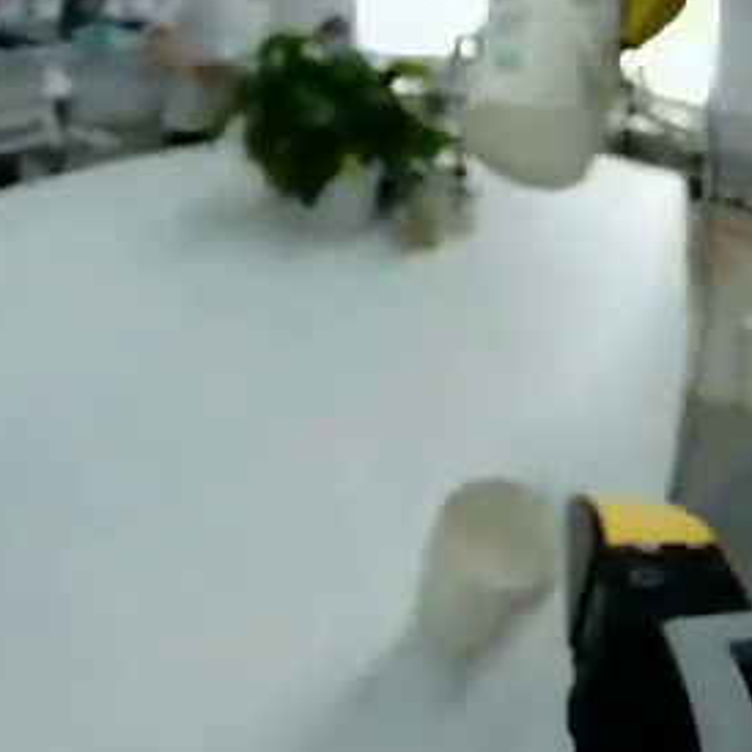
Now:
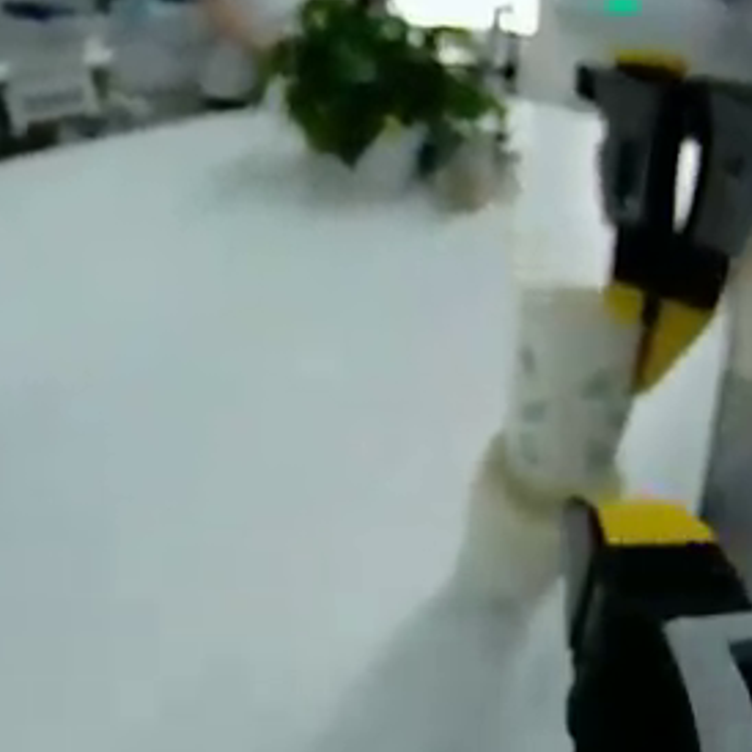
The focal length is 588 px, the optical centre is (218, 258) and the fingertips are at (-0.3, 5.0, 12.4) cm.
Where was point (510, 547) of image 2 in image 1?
[473, 587]
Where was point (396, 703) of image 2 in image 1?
[373, 726]
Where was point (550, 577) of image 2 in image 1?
[538, 592]
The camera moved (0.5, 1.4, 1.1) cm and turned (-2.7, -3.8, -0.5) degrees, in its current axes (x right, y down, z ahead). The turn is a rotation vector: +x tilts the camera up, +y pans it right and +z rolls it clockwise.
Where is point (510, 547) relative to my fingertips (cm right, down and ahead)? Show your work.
Same point in image 1: (473, 587)
Lens distortion: too large to triangulate
Estimated depth ≈ 22.4 cm
Right of the camera ≈ 13.5 cm
Down from the camera ≈ 13.4 cm
Offset = (right, down, depth) - fingertips = (13.5, 13.4, 22.4) - (-0.3, 5.0, 12.4) = (13.8, 8.4, 10.0) cm
Would closing now pinch that exact spot? no
